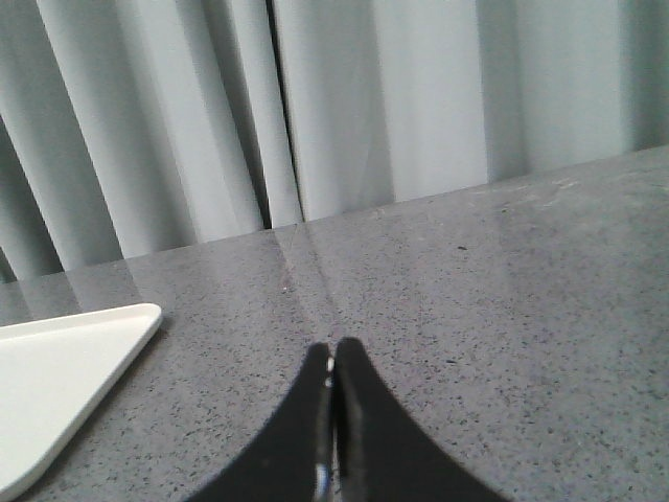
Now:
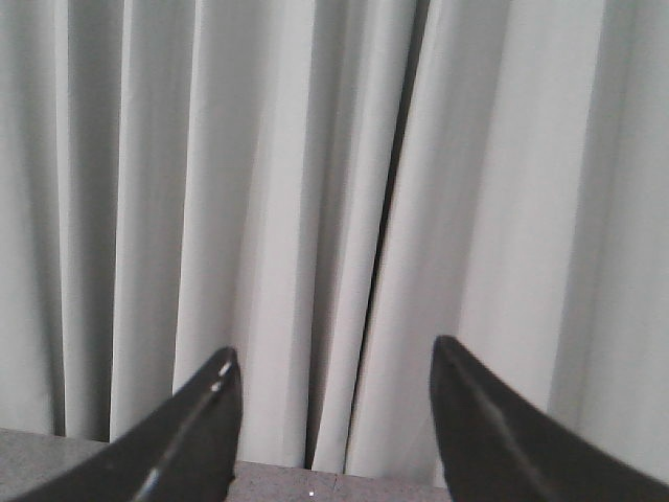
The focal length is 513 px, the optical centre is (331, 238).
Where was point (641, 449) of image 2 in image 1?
[583, 99]
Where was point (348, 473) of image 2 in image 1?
[308, 220]
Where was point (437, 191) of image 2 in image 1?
out of view
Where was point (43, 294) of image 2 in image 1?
out of view
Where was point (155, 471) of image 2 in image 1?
on the gripper
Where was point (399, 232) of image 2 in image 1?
out of view
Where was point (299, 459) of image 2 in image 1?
[257, 225]
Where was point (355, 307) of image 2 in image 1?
[258, 39]
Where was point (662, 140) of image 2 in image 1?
out of view
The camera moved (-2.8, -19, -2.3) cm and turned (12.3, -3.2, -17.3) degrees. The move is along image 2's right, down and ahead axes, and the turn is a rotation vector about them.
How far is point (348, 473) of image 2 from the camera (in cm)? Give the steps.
In image 1: (308, 220)
Lens distortion: small
With the camera's turn undone = (308, 220) rotated by (-12.3, 3.2, 17.3) degrees = (326, 328)
Disparity in y = 328 - 473 = -145 px
Pixels from centre = 328 - 238 = 90 px
Depth = (focal length * move down - pixels from centre * move ahead) / disparity = (513 * (-19) - 90 * (-2.3)) / (-145) = (-9747 - (-207)) / (-145) = -9540 / (-145) = 65.8 cm
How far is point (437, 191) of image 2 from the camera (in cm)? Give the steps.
In image 1: out of view, so can't triangulate
Estimated depth: about 61.4 cm
